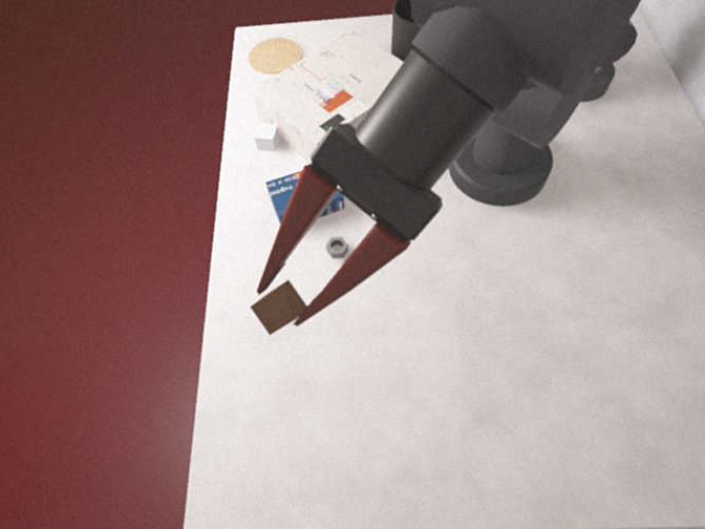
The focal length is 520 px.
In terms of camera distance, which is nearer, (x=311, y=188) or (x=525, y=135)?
(x=311, y=188)

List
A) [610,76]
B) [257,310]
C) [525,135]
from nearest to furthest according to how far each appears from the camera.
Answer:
1. [257,310]
2. [525,135]
3. [610,76]

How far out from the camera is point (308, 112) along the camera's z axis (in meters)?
0.740

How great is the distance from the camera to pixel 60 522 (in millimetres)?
1263

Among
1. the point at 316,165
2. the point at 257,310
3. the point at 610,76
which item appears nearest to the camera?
the point at 316,165

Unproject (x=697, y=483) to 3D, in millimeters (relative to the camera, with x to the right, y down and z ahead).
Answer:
(341, 217, 543)

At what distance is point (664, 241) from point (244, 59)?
0.704 metres

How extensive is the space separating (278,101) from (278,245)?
15.78 inches

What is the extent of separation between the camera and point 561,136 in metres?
0.784

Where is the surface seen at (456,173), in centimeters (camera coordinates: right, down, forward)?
(14.1, -12.4, 72.1)

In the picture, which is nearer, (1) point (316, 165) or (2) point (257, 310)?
(1) point (316, 165)

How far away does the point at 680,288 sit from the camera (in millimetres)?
655

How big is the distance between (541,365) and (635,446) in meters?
0.116

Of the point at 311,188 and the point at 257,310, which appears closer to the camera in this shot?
the point at 311,188

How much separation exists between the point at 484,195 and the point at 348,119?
0.703ft

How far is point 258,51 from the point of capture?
90.2 cm

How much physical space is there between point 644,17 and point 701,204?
39.9cm

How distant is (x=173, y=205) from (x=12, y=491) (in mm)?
974

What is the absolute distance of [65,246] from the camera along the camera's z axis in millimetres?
1695

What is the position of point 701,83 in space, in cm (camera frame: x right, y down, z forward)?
(50.3, -26.3, 79.2)

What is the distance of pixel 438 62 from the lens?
330 millimetres

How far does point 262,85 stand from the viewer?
0.773 metres

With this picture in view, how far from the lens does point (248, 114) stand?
2.717 feet
